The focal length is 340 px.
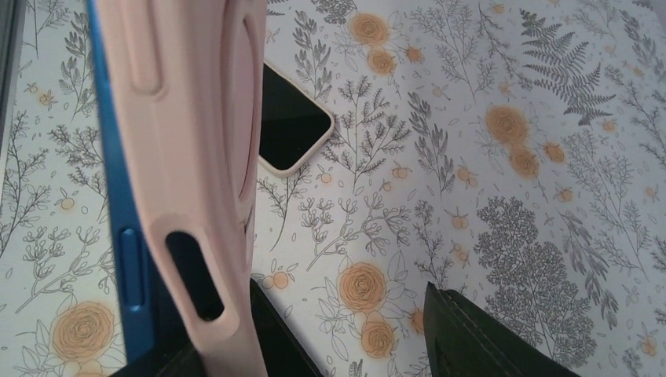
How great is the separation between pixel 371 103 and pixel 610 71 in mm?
295

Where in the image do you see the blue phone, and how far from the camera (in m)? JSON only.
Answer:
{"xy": [118, 196], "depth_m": 0.053}

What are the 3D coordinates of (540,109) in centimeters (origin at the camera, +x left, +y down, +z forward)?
(-21.8, -8.7, 35.3)

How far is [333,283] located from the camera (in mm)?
270

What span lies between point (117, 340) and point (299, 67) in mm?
270

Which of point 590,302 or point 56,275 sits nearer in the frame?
point 56,275

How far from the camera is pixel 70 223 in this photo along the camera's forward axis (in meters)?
0.254

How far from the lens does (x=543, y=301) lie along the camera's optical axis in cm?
29.1

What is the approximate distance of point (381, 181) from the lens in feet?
0.991

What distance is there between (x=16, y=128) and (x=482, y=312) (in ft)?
1.171

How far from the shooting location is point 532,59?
1.223 feet

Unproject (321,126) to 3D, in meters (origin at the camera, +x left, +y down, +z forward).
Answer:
(0.011, -0.057, 0.296)

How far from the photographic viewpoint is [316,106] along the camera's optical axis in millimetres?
301

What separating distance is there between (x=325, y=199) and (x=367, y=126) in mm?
83

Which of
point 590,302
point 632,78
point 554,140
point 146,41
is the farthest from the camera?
point 632,78

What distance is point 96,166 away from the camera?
26.9cm

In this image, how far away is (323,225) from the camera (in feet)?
0.927

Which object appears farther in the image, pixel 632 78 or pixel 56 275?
pixel 632 78
